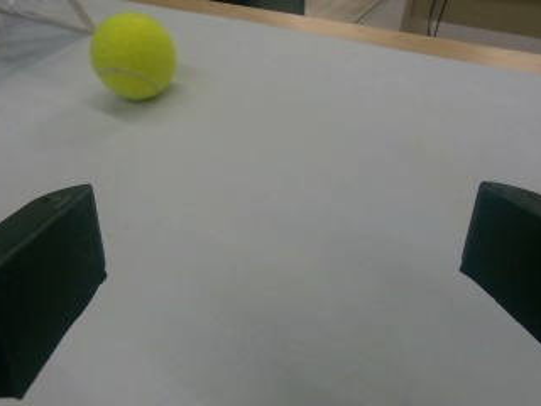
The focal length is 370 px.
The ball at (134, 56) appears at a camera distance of 27 cm.
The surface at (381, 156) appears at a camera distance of 25 cm.
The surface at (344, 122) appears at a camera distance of 28 cm.
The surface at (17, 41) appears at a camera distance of 41 cm.
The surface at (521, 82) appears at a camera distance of 32 cm.
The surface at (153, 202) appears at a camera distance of 23 cm.
